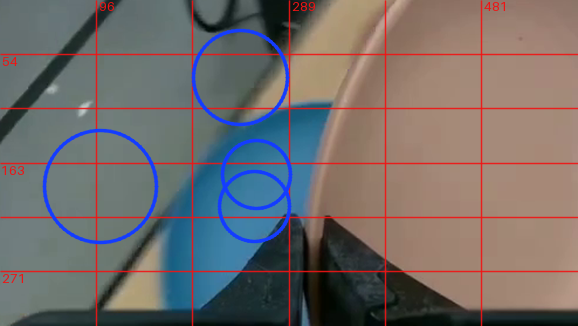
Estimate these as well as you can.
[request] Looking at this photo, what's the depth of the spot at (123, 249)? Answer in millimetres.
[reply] 1195 mm.
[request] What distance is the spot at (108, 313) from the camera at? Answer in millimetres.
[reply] 35 mm.
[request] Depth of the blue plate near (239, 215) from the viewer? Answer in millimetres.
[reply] 251 mm.
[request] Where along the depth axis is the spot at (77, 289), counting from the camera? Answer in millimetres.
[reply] 1169 mm.
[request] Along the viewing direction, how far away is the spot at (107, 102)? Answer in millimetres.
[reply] 1359 mm.
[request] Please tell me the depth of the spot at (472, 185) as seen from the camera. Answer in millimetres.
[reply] 142 mm.
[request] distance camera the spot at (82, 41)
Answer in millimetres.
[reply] 1450 mm.
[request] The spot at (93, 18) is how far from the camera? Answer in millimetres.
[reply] 1474 mm.
